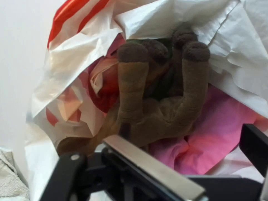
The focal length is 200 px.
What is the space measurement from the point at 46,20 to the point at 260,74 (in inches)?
13.89

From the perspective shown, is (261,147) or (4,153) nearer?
(261,147)

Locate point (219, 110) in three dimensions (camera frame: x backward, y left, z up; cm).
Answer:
(-24.3, -10.4, -1.2)

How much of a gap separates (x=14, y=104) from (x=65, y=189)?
432 millimetres

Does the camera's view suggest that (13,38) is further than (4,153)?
No

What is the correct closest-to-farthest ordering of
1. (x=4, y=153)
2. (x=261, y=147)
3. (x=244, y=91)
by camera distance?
(x=261, y=147) → (x=244, y=91) → (x=4, y=153)

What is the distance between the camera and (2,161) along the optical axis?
487mm

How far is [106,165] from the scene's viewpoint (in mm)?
109

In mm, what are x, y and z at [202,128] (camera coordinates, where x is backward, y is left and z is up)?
(-246, -85, -34)

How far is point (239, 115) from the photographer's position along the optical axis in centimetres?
23.3

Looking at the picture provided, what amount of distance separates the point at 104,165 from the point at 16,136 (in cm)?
44.2

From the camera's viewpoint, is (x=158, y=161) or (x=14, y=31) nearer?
(x=158, y=161)

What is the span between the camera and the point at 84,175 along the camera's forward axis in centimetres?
10.4

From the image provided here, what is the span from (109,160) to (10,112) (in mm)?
437

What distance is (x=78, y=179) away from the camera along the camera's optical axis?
88 millimetres

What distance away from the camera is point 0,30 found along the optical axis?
0.41 meters

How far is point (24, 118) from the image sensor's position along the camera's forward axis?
0.45m

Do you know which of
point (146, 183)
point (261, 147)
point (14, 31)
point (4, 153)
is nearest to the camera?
point (146, 183)

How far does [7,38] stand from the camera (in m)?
0.41

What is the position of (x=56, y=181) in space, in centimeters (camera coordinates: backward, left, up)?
(-8.8, 3.2, -3.4)

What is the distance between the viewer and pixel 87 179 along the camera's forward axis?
0.11 m

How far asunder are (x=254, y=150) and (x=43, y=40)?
38.3 cm
